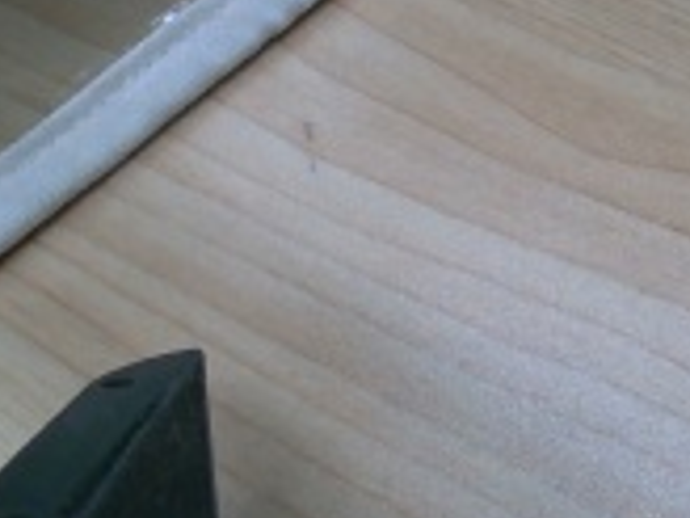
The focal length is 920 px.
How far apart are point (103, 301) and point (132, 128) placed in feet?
0.099

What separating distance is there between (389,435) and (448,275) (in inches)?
1.00

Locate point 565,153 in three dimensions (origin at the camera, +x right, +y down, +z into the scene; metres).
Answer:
(0.034, -0.016, 0.139)

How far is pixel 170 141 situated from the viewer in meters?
0.148

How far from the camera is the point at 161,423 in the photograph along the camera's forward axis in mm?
79

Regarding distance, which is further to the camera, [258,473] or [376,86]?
[376,86]

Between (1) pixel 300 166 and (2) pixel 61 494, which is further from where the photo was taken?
(1) pixel 300 166

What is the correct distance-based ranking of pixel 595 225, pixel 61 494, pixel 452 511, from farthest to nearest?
1. pixel 595 225
2. pixel 452 511
3. pixel 61 494

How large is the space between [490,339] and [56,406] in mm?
58

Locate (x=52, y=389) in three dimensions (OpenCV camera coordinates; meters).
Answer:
(-0.038, 0.018, 0.125)

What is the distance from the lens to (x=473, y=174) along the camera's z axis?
0.139 m

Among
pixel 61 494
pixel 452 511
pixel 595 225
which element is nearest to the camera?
pixel 61 494

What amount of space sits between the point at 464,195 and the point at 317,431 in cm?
4.2

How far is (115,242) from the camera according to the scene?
13.8 centimetres

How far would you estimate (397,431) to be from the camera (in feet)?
0.383

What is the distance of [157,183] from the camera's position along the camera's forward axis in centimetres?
14.4

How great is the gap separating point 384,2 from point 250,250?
5.4 cm

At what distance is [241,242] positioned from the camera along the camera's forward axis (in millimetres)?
136

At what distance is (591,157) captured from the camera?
13.8 cm

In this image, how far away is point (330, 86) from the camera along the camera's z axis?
0.151 metres

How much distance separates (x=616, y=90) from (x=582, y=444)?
0.201 feet

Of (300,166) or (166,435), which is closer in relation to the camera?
(166,435)

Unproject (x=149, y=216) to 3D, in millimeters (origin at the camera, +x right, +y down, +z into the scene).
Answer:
(-28, -6, 140)
